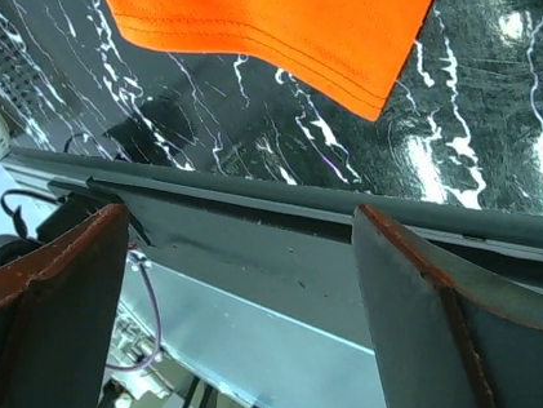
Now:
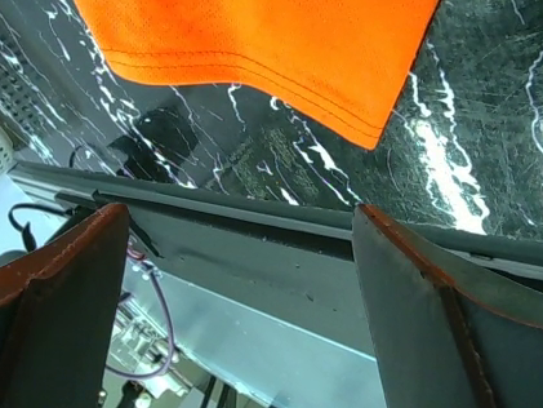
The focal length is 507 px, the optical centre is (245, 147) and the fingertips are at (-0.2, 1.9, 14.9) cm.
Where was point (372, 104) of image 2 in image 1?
[376, 74]
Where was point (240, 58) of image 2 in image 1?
[249, 29]
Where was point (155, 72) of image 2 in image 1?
[165, 38]
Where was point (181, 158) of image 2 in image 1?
[180, 138]
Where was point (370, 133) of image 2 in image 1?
[373, 104]
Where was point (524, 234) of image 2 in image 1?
[518, 207]
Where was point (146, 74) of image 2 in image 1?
[156, 40]
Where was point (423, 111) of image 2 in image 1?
[426, 81]
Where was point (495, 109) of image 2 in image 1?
[497, 76]
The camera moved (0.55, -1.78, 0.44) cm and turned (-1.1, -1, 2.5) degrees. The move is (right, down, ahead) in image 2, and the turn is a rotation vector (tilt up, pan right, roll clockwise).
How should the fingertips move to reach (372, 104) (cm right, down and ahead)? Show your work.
Same point in image 1: (376, 74)
Lens distortion: small
Corrected for the turn = (376, 74) rotated by (1.1, 1, -2.5) degrees = (382, 58)
Shift in y = 58 - 104 = -46 px
Pixels from centre = 58 - 147 = -89 px
Depth = (focal length * move down - pixels from centre * move ahead) / shift = (507 * (-1.78) - (-89) * 0.44) / (-46) = (-902.46 - (-39.16)) / (-46) = -863.3 / (-46) = 18.8 cm
Right of the camera = (x - centre x) * depth / focal length = (372 - 245) * 18.8 / 507 = 4.7 cm
Down from the camera = (y - centre y) * depth / focal length = (104 - 147) * 18.8 / 507 = -1.6 cm
From the fingertips = (right, down, depth) - fingertips = (4.7, -1.6, 18.8) - (-0.2, 1.9, 14.9) = (4.9, -3.5, 3.9) cm
Between the fingers? no
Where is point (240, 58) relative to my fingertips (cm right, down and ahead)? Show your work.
Same point in image 1: (249, 29)
Lens distortion: small
Corrected for the turn = (249, 29) rotated by (1.1, 1, -2.5) degrees = (252, 18)
Shift in y = 18 - 58 = -40 px
Pixels from centre = 18 - 147 = -129 px
Depth = (focal length * move down - pixels from centre * move ahead) / shift = (507 * (-1.78) - (-129) * 0.44) / (-40) = (-902.46 - (-56.76)) / (-40) = -845.7 / (-40) = 21.1 cm
Right of the camera = (x - centre x) * depth / focal length = (240 - 245) * 21.1 / 507 = -0.2 cm
Down from the camera = (y - centre y) * depth / focal length = (58 - 147) * 21.1 / 507 = -3.7 cm
From the fingertips = (right, down, depth) - fingertips = (-0.2, -3.7, 21.1) - (-0.2, 1.9, 14.9) = (0.0, -5.6, 6.2) cm
Between the fingers? no
